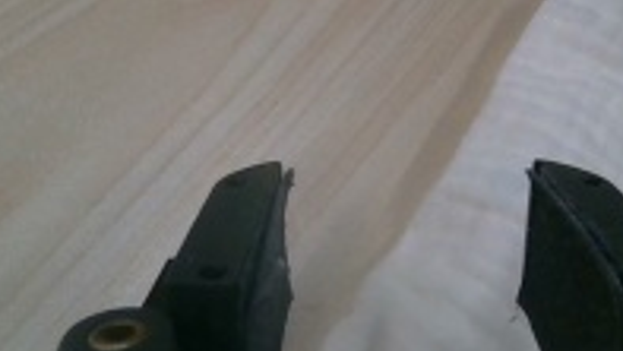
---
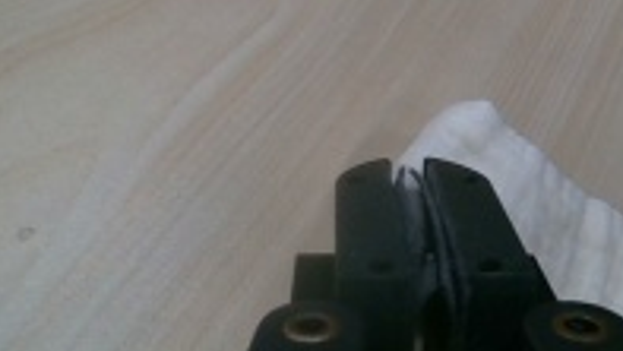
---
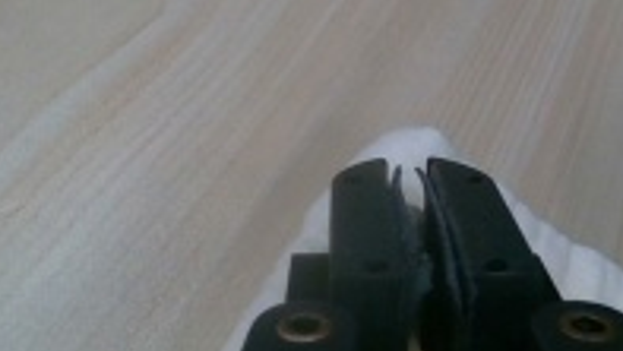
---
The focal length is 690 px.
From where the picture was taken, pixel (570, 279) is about 15.8 centimetres away.
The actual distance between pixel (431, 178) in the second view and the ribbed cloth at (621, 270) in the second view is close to 10.6 centimetres.
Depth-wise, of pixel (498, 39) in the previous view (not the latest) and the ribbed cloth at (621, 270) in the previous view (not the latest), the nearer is the ribbed cloth at (621, 270) in the previous view (not the latest).
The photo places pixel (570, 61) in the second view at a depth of 24.1 centimetres.
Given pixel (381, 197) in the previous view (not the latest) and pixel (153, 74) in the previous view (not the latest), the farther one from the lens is pixel (153, 74) in the previous view (not the latest).
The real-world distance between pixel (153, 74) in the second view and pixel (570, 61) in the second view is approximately 14.7 centimetres.
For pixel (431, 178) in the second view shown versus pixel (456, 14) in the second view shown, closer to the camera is pixel (431, 178) in the second view shown.
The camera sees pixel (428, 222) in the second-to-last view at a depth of 9.5 centimetres.
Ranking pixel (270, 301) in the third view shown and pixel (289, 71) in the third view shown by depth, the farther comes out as pixel (289, 71) in the third view shown.
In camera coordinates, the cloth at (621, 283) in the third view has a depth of 16.2 centimetres.
